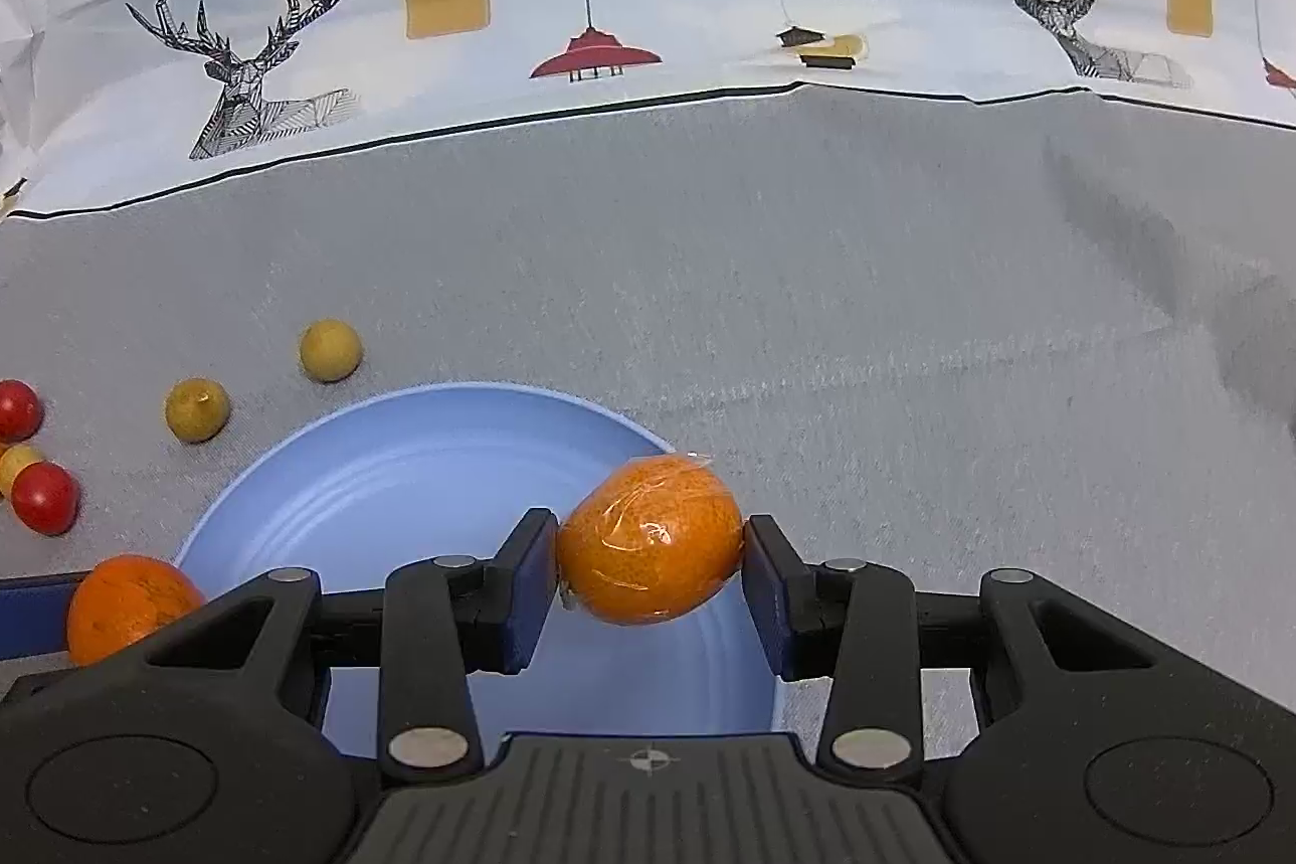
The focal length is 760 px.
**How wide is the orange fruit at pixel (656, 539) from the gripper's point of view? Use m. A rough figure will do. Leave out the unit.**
0.04

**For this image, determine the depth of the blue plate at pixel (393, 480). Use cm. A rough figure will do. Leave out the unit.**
26

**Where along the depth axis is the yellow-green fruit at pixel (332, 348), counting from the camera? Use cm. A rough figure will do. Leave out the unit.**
29

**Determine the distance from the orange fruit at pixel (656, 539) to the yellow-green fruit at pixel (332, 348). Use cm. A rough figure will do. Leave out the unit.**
21

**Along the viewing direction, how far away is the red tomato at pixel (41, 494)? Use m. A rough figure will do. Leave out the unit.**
0.24

